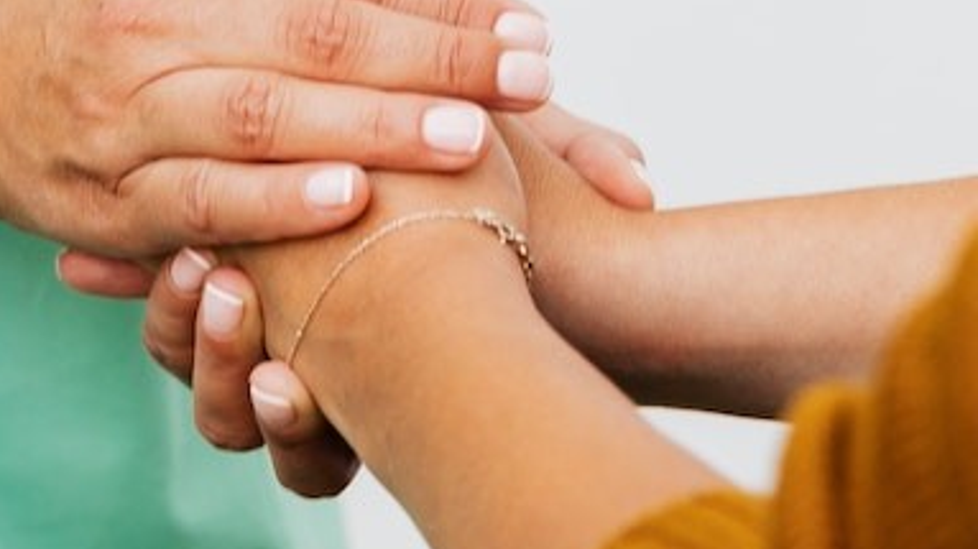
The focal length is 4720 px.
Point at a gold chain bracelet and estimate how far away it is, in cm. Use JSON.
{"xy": [414, 223], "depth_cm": 118.8}
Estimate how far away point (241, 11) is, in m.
1.222
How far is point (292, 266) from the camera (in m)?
1.199
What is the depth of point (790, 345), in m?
1.246
